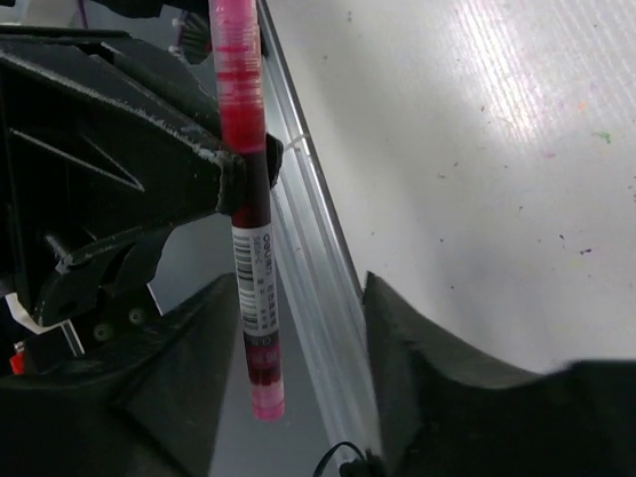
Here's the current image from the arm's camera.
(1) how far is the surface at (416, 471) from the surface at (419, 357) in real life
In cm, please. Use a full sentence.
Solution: Taking depth into account, the surface at (419, 357) and the surface at (416, 471) are 1.8 centimetres apart.
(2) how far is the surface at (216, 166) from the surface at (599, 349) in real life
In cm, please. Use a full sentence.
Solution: Taking depth into account, the surface at (599, 349) and the surface at (216, 166) are 27.6 centimetres apart.
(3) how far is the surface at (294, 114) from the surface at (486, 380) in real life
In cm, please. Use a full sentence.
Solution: Taking depth into account, the surface at (486, 380) and the surface at (294, 114) are 40.2 centimetres apart.
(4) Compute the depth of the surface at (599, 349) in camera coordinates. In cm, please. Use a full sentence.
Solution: The surface at (599, 349) sits 27.4 centimetres from the camera.
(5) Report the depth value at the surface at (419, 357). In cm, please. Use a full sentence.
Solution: The surface at (419, 357) has a depth from the camera of 8.0 centimetres.
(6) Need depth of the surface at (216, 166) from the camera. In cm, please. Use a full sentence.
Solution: From the lens, the surface at (216, 166) is about 9.6 centimetres away.
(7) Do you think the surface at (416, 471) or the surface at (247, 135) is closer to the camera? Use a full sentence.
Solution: Comparing the surface at (416, 471) with the surface at (247, 135), the nearer to the camera is the surface at (416, 471).
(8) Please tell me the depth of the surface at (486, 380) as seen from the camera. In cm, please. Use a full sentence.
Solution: In camera coordinates, the surface at (486, 380) has a depth of 6.7 centimetres.
